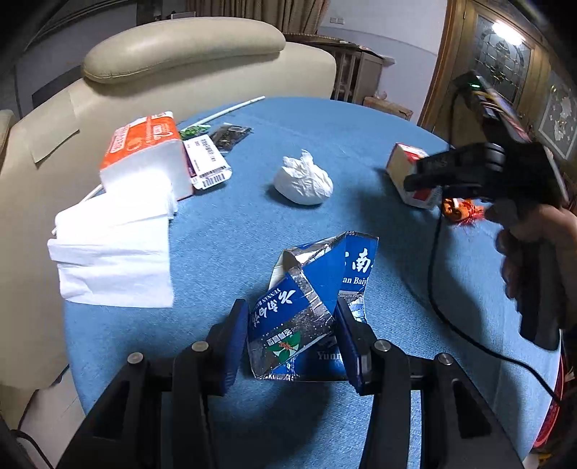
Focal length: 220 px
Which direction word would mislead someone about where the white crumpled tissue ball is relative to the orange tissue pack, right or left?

left

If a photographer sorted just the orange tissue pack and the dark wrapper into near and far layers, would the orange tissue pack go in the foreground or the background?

the foreground

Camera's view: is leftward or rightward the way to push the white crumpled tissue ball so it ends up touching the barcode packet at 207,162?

leftward

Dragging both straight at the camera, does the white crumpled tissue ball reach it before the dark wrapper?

yes

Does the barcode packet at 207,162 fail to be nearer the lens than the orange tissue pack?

yes

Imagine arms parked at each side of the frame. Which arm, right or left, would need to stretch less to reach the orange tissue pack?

left

